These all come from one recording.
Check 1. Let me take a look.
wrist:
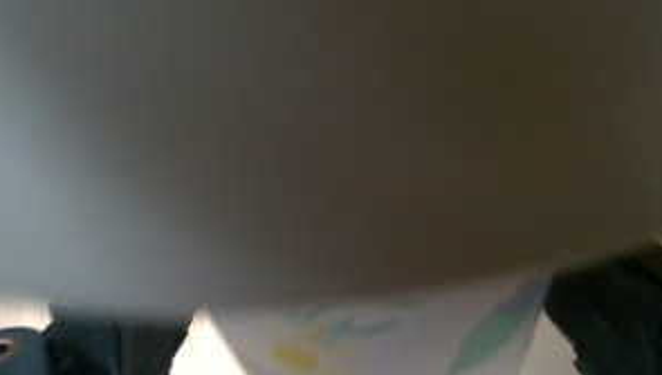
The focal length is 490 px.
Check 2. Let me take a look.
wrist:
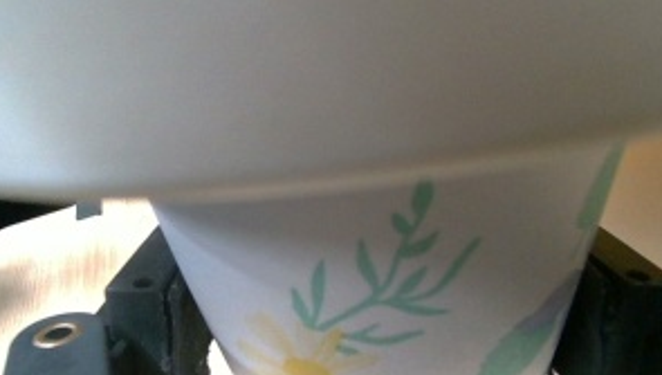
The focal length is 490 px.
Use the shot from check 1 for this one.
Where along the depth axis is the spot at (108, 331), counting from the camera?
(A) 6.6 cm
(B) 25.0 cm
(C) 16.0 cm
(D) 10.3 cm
A
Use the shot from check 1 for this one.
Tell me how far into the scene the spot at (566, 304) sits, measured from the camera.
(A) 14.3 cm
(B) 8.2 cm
B
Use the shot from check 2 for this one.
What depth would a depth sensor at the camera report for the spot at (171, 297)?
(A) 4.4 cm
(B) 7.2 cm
B
